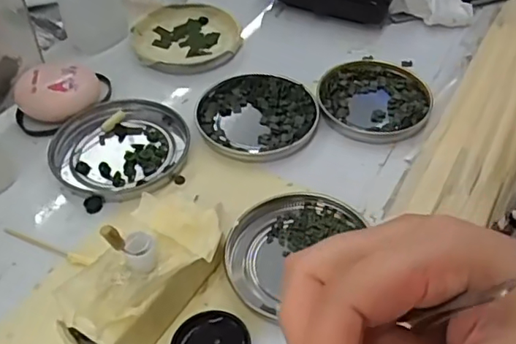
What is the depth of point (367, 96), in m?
0.387
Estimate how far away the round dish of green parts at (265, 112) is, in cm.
37.0
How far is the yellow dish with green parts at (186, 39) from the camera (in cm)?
42.5
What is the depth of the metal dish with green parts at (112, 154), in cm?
34.3
